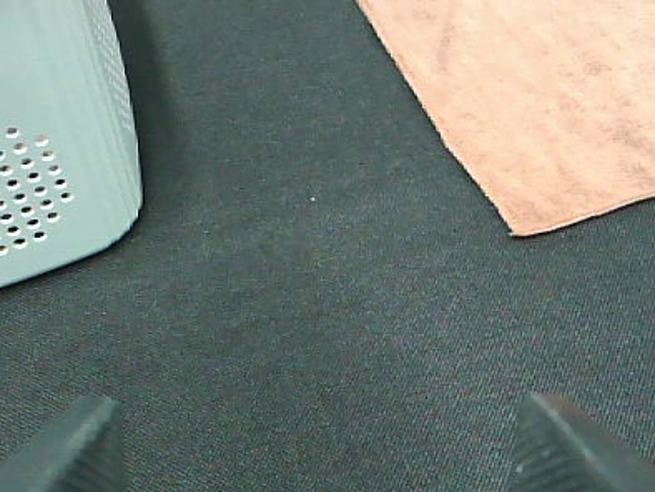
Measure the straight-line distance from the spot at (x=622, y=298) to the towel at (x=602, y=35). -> 227 millimetres
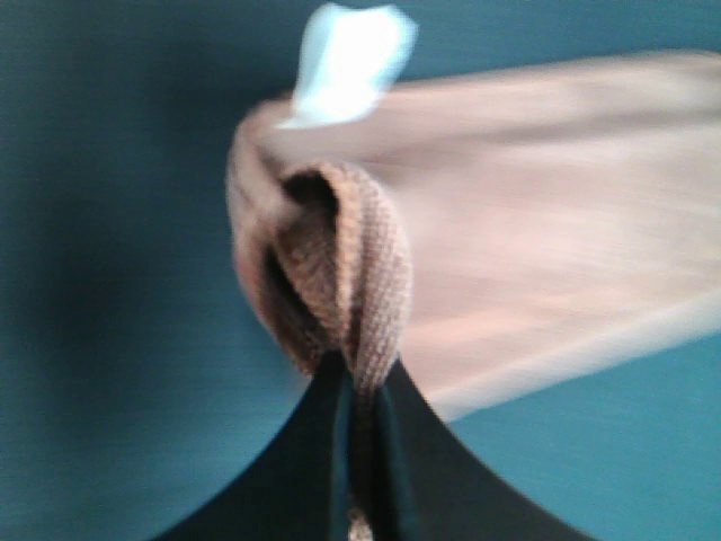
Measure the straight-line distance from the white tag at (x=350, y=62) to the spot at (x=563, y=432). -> 221 millimetres
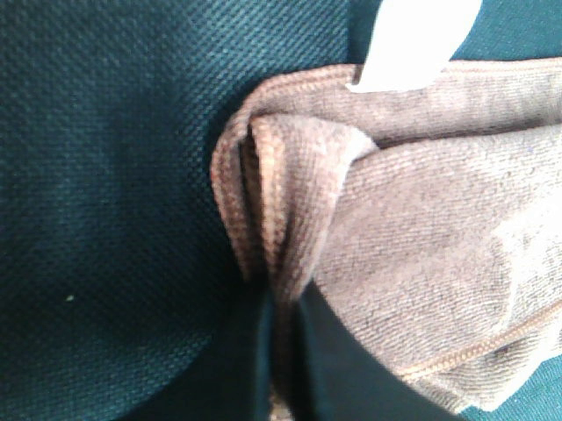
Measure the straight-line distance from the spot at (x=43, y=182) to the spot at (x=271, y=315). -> 57 millimetres
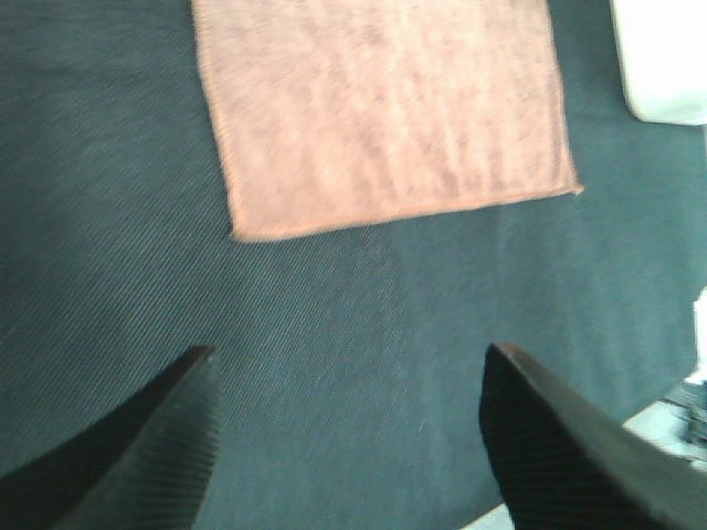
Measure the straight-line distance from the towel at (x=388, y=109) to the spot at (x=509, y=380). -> 266 millimetres
